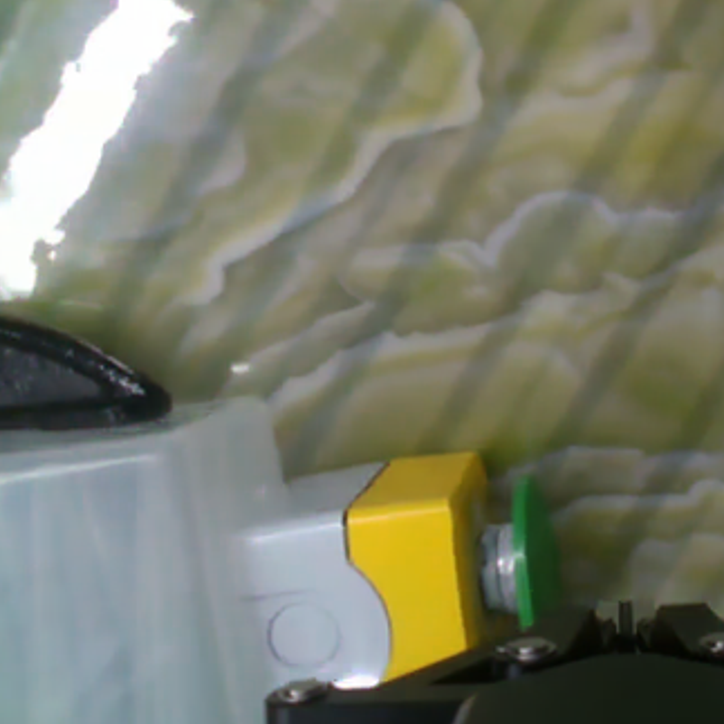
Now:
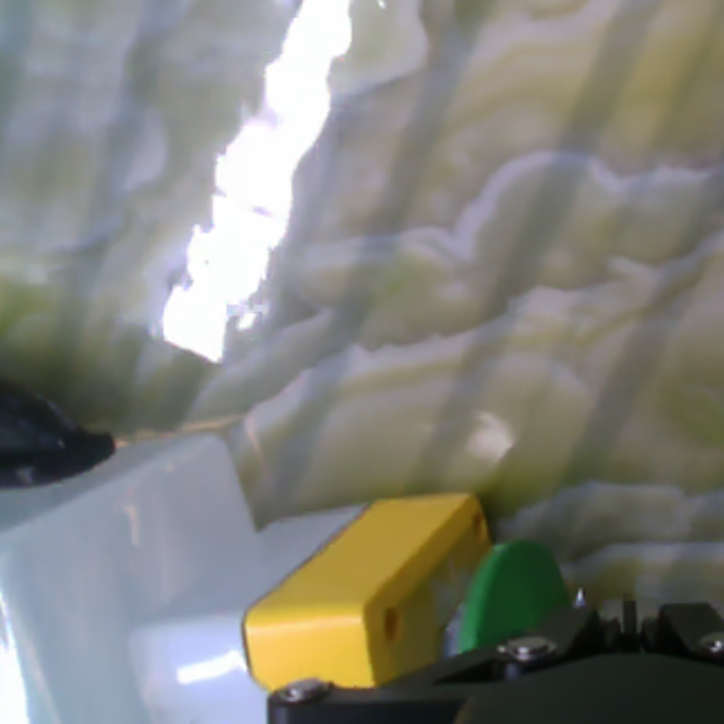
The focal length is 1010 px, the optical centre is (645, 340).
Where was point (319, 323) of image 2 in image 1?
[359, 312]
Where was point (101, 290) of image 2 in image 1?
[160, 275]
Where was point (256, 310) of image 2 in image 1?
[304, 299]
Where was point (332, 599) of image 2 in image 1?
[421, 498]
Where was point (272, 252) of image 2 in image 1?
[325, 252]
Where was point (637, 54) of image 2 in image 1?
[637, 128]
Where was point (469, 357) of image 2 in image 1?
[484, 343]
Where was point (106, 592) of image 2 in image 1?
[218, 496]
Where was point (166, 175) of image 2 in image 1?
[241, 184]
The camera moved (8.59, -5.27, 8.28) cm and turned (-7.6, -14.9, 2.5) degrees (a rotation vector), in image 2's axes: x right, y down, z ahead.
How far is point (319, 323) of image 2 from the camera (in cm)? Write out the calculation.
Same point in image 1: (359, 312)
Lens distortion: small
With the camera's turn undone = (359, 312) rotated by (7.6, 14.9, -2.5) degrees = (624, 186)
Disparity in x = 624 − 319 = 305 px
Pixels from centre = 624 − 645 = -21 px
Depth = (focal length × move right − pixels from centre × move ahead) / disparity = (1010 × 8.59 − (-21) × 8.28) / 305 = (8675.9 − (-173.88)) / 305 = 8849.78 / 305 = 29.0 cm
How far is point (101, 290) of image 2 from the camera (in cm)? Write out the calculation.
Same point in image 1: (160, 275)
Lens distortion: small
With the camera's turn undone = (160, 275) rotated by (7.6, 14.9, -2.5) degrees = (444, 164)
Disparity in x = 444 − 101 = 343 px
Pixels from centre = 444 − 645 = -201 px
Depth = (focal length × move right − pixels from centre × move ahead) / disparity = (1010 × 8.59 − (-201) × 8.28) / 343 = (8675.9 − (-1664.28)) / 343 = 10340.18 / 343 = 30.1 cm
